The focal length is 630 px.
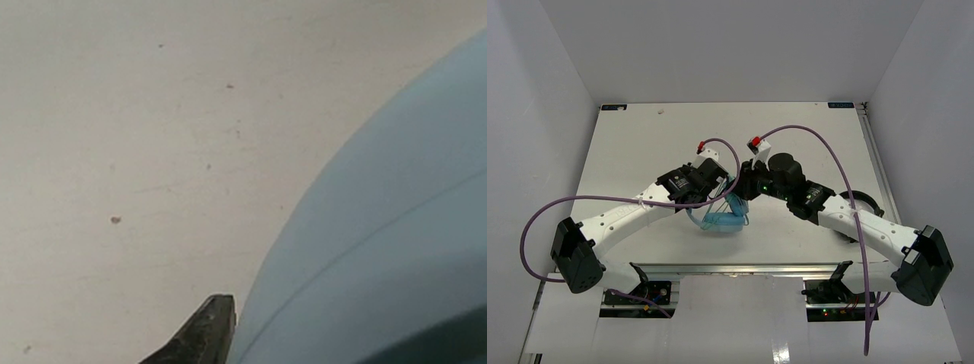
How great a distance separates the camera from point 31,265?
1.331 ft

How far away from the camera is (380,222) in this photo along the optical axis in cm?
6.9

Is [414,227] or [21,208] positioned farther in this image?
[21,208]

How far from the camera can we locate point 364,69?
294mm

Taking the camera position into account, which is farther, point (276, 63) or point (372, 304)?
point (276, 63)

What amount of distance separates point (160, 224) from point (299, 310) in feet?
0.95

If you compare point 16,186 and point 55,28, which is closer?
point 55,28

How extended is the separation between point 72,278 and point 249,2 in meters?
0.20

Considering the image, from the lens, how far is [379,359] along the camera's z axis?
0.207 ft

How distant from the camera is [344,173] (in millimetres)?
79

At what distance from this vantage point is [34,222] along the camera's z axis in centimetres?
40.1

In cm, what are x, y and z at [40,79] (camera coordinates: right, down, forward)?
(-12.0, -6.1, 38.9)

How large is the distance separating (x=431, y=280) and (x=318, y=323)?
14 millimetres

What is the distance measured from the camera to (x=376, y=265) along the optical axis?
0.07 metres

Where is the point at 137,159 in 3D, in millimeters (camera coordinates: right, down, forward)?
(-59, -12, 359)

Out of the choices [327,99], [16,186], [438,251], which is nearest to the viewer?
[438,251]

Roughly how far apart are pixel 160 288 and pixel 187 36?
13.9 cm

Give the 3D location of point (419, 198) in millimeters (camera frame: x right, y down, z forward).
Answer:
(19, 2, 67)

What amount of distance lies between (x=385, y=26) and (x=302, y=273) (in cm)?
23.6

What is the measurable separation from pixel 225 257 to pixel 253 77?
9.5 cm

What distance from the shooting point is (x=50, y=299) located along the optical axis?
40.0cm

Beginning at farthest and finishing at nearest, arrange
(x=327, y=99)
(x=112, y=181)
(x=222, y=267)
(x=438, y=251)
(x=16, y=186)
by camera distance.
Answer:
1. (x=16, y=186)
2. (x=112, y=181)
3. (x=222, y=267)
4. (x=327, y=99)
5. (x=438, y=251)

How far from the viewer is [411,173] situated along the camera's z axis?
0.229ft
